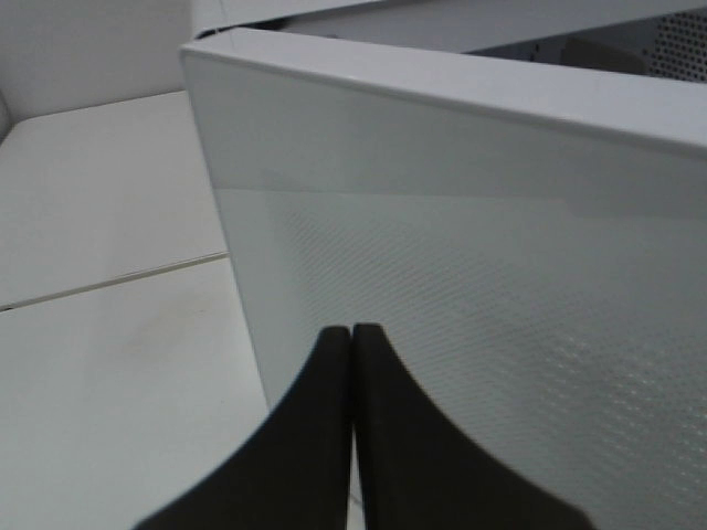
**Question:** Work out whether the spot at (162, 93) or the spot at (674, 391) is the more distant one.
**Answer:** The spot at (162, 93).

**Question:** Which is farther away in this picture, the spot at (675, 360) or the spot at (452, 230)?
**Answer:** The spot at (452, 230).

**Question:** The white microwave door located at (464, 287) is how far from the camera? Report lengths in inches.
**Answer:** 6.7 inches.

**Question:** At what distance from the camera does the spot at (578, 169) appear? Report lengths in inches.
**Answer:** 4.8 inches.

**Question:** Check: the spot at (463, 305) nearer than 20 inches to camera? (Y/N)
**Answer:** Y.

